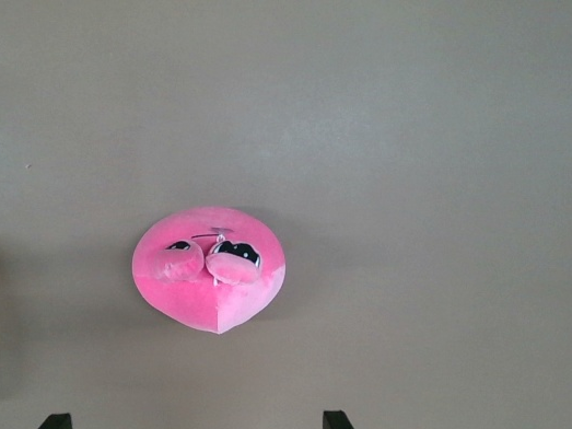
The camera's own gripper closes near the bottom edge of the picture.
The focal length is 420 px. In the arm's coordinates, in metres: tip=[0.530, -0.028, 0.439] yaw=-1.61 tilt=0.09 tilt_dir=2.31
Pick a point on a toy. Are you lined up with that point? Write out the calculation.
Toy: at (208, 265)
Where the gripper would land: (229, 277)
Error right in the picture ≈ -0.021 m
Error up in the picture ≈ 0.011 m
Picture right, in the arm's axes = (cos(yaw), sin(yaw)) = (cos(-1.61), sin(-1.61)) = (-0.039, -0.999)
Picture up, in the arm's axes = (-sin(yaw), cos(yaw)) = (0.999, -0.039)
Move = error right × picture right + error up × picture up = -0.021 × (-0.039, -0.999) + 0.011 × (0.999, -0.039) = (0.012, 0.021) m
Goal = tip + move = (0.530, -0.028) + (0.012, 0.021) = (0.542, -0.007) m
Distance to move = √(0.012² + 0.021²) = 0.024 m
Lined up (within 0.02 m)? 0.024 ≥ 0.02, so no
